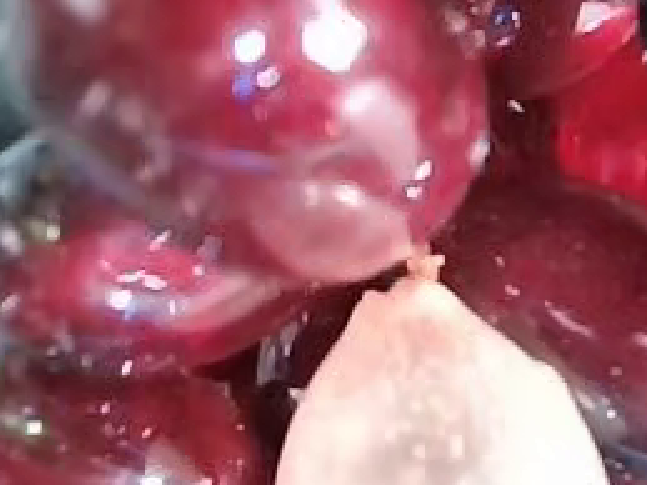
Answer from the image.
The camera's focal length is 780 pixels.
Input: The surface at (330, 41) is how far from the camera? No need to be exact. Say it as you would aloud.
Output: Sixty-eight millimetres
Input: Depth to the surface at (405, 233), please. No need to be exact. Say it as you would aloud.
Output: Seventy-six millimetres
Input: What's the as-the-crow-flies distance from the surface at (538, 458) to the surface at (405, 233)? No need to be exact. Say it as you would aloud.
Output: Twenty-five millimetres
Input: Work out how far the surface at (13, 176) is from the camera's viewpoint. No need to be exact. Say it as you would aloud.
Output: Eighty-six millimetres
